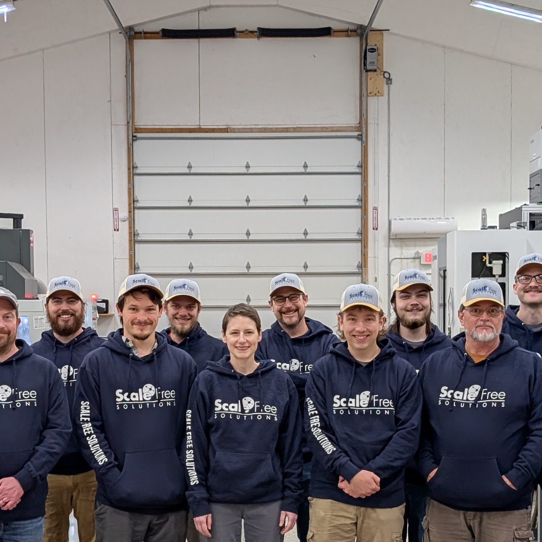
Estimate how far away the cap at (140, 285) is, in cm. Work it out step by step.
Edges: (117, 295), (163, 295)
Physical span ~ 19.7 cm
Apparent span = 163 - 117 = 46 px
Focal length ~ 1120 px
Distance from the camera = focal length * physical span / apparent span = 1120 * 19.7 / 46 = 479.7 cm
